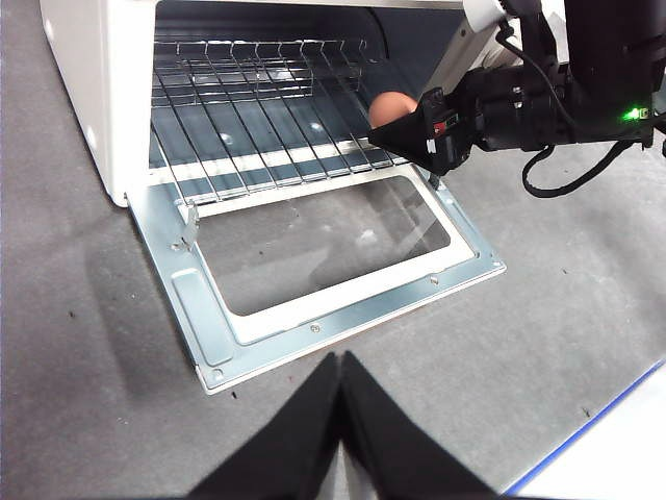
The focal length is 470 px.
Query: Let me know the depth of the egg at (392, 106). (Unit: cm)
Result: 43.4 centimeters
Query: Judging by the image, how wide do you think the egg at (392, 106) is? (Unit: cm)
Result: 4.2 centimeters
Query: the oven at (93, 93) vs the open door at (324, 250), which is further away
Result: The open door
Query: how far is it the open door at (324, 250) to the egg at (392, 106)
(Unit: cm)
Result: 14.6 centimeters
